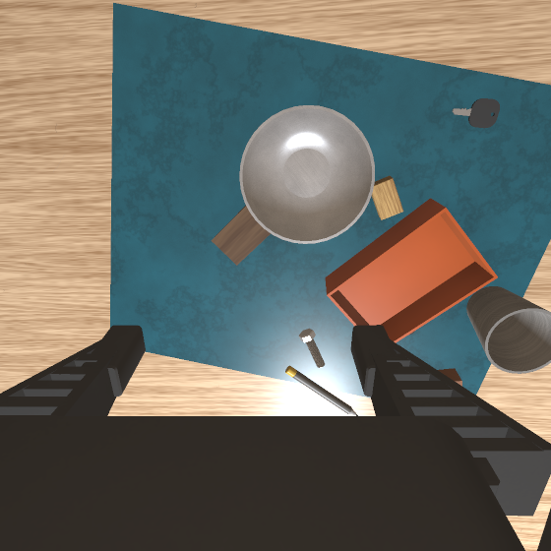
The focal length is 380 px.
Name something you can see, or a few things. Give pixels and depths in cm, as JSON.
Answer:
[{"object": "bowl", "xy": [307, 174], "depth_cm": 42.7}, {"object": "cup", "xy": [515, 334], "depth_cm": 44.7}, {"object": "key", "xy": [481, 112], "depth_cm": 39.0}, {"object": "bolt", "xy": [312, 346], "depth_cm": 49.8}, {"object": "block", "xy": [240, 236], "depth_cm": 43.6}, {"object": "bin", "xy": [409, 274], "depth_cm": 46.1}]

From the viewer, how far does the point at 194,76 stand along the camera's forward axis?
1.327 ft

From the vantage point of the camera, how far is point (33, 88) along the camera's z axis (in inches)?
16.70

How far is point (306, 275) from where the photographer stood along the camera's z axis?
0.48 metres

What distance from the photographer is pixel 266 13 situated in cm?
37.8

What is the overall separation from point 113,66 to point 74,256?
23.8cm

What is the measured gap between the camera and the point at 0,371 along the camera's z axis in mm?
583

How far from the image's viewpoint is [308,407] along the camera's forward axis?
0.56 m

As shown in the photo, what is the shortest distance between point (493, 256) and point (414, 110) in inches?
7.66

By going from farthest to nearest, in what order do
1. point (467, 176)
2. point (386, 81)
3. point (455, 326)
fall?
1. point (455, 326)
2. point (467, 176)
3. point (386, 81)

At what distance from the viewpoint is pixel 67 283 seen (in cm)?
51.4

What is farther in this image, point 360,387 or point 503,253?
point 360,387

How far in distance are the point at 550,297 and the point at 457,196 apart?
17.8 cm

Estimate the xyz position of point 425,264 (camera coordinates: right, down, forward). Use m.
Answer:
(0.181, -0.014, 0.455)

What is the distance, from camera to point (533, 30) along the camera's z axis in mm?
363

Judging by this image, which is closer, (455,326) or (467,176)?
(467,176)

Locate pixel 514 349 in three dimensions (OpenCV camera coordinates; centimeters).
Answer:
(27.4, 8.5, 43.2)

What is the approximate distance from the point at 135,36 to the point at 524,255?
499mm
